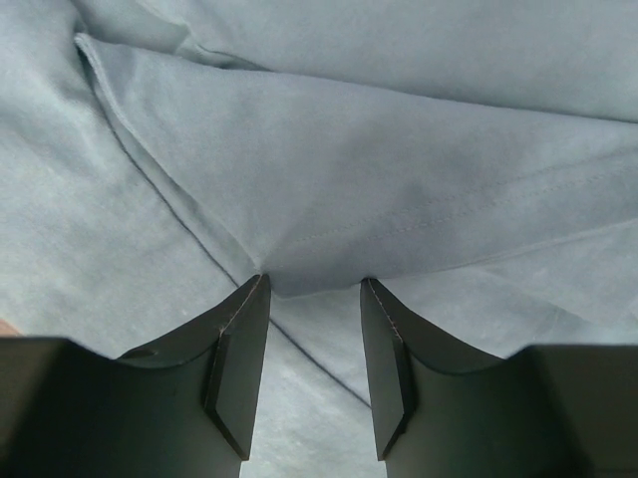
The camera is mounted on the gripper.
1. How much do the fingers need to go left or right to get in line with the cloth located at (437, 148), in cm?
4.4cm to the right
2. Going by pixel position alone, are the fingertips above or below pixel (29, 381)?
above
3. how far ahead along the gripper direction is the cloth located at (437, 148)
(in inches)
1.2in
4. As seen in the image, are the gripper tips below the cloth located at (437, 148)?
yes
